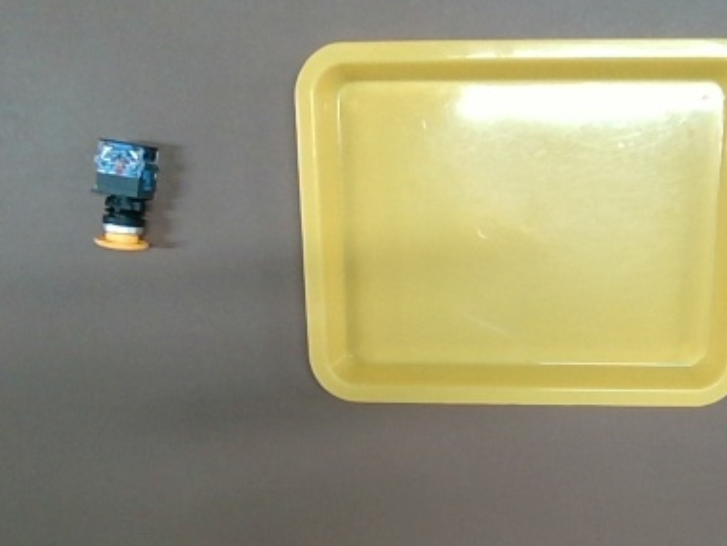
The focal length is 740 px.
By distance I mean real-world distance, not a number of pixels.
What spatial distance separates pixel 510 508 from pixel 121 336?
35.2cm

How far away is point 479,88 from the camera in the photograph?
21.61 inches

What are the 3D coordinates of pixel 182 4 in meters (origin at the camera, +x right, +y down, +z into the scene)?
(-0.130, -0.195, 0.582)

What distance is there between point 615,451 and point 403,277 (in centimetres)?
22.1

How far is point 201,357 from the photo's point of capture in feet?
2.045

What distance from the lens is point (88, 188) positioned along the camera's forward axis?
62.0 cm

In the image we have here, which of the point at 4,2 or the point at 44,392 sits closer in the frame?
the point at 4,2

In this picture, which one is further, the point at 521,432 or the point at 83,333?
the point at 83,333

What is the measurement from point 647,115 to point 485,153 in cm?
12.1

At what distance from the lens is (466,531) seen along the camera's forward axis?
23.70 inches

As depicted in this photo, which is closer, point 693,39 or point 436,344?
point 693,39

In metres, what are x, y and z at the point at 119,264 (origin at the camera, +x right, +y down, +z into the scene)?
(-0.193, -0.005, 0.625)

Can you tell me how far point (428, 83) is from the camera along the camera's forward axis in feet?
1.824

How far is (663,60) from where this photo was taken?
19.79 inches

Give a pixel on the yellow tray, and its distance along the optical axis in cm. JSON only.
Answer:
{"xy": [525, 392], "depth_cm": 55.3}

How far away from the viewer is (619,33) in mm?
521

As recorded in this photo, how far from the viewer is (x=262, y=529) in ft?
2.092

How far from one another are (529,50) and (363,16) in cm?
12.4
